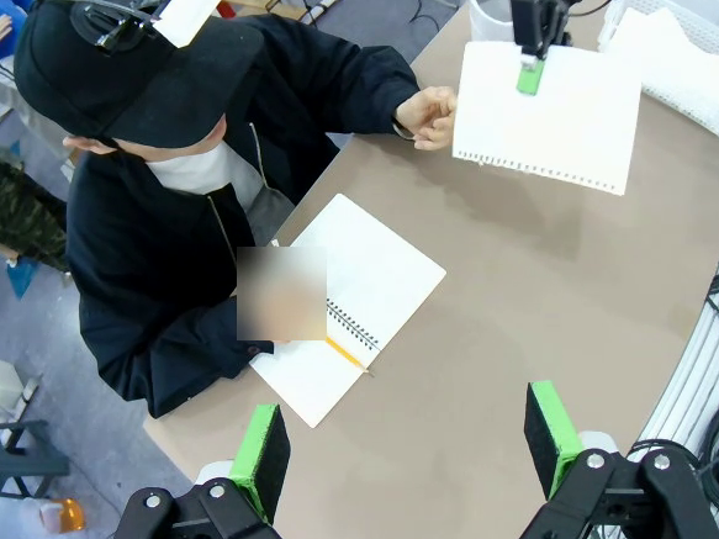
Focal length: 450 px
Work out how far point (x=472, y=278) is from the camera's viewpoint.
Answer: About 61.9 cm.
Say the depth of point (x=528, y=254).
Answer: About 62.7 cm.
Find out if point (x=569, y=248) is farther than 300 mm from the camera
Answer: Yes.
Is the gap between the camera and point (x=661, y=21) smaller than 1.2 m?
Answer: Yes.
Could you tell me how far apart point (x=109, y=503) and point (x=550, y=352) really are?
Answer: About 165.8 cm.
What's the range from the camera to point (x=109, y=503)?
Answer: About 136.5 cm.
